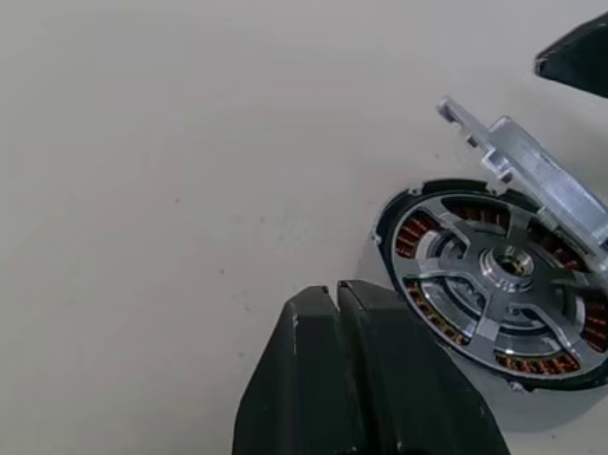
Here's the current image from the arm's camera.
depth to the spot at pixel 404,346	7 cm
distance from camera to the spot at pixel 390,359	7 cm
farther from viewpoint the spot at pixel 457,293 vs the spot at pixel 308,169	the spot at pixel 308,169
